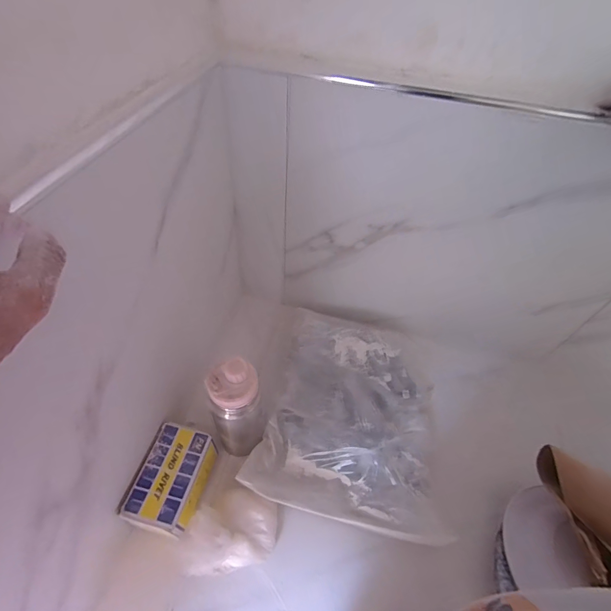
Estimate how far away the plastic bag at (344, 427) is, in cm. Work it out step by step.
Edges: (236, 474), (454, 537)
Real size ≈ 41.2 cm
Size in pixels = √((454 - 236)² + (537 - 474)²) = 227 px
Focal length ≈ 340 px
Distance from the camera = focal length · real size / size in pixels = 340 · 41.2 / 227 = 61.7 cm
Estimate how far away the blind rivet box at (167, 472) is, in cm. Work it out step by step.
Edges: (195, 428), (145, 529)
Real size ≈ 17.4 cm
Size in pixels = √((195 - 145)² + (529 - 428)²) = 113 px
Distance from the camera = focal length · real size / size in pixels = 340 · 17.4 / 113 = 52.4 cm
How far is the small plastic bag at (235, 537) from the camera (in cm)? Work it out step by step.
Edges: (180, 540), (276, 540)
Real size ≈ 14.5 cm
Size in pixels = 276 - 180 = 96 px
Distance from the camera = focal length · real size / size in pixels = 340 · 14.5 / 96 = 51.4 cm
